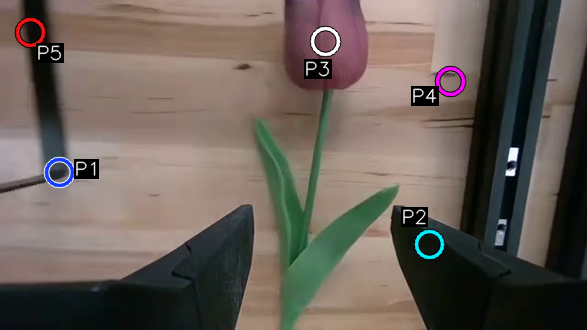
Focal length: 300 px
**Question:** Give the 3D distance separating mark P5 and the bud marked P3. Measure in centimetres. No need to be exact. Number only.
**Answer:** 14

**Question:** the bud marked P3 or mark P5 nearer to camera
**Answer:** bud marked P3

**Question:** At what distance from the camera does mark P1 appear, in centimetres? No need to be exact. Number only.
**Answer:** 15

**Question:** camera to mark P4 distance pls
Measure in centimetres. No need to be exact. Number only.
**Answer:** 15

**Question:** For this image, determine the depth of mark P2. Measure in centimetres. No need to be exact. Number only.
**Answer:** 8

